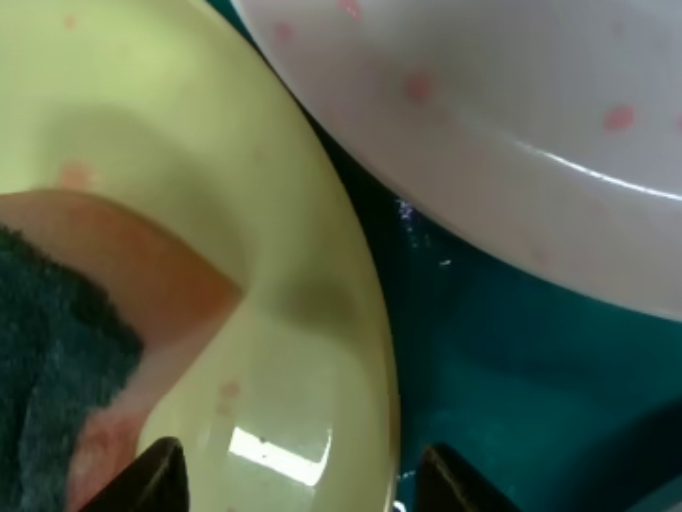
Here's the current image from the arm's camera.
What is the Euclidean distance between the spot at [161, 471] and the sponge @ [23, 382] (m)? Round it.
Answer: ~0.04 m
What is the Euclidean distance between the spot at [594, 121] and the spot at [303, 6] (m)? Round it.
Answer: ~0.05 m
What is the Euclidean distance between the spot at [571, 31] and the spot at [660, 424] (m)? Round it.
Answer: ~0.07 m
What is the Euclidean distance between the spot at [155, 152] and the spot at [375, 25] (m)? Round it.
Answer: ~0.05 m
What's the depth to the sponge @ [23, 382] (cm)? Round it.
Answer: ~10 cm
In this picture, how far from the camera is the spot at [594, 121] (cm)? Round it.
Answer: ~10 cm
